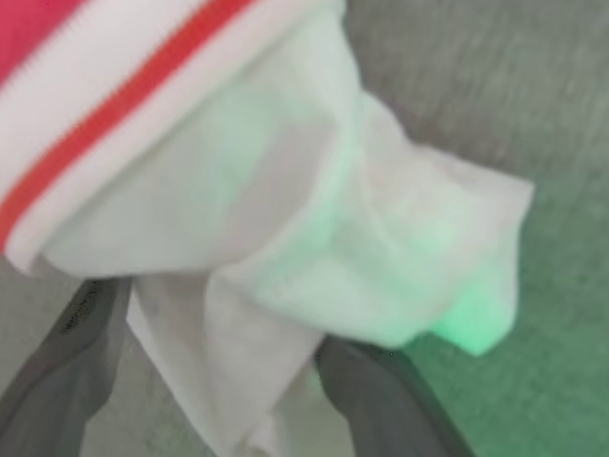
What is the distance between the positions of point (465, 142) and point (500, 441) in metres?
0.057

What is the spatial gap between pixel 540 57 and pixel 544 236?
0.097 feet

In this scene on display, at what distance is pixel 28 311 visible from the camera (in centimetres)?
12.5

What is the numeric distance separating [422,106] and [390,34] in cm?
1.3

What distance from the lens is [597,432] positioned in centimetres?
10.1

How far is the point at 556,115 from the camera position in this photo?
0.283 feet

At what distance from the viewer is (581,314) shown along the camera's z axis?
0.095 metres

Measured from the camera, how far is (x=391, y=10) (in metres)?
0.085

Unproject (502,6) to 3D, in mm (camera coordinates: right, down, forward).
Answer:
(31, -35, 82)

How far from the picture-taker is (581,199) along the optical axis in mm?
90

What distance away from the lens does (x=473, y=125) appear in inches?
3.49

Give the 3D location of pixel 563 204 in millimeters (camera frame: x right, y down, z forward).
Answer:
(42, -4, 90)

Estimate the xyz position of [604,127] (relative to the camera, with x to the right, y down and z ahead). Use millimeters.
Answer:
(46, -16, 86)

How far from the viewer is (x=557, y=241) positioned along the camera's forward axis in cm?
9.2

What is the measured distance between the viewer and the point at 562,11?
0.267 ft
